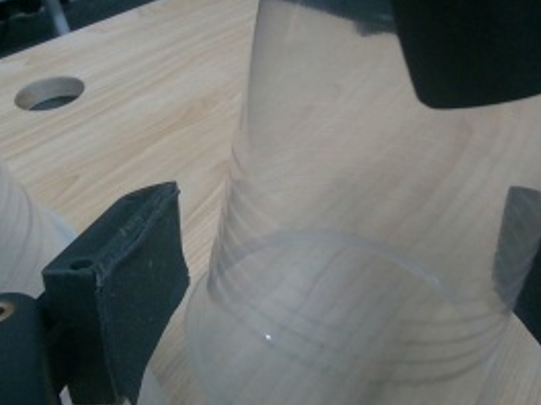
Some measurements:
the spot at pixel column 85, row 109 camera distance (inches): 13.0
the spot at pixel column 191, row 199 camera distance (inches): 10.1
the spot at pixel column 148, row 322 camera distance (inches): 3.4
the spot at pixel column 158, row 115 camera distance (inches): 12.6
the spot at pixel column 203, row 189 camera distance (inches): 10.4
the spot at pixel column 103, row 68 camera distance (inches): 14.7
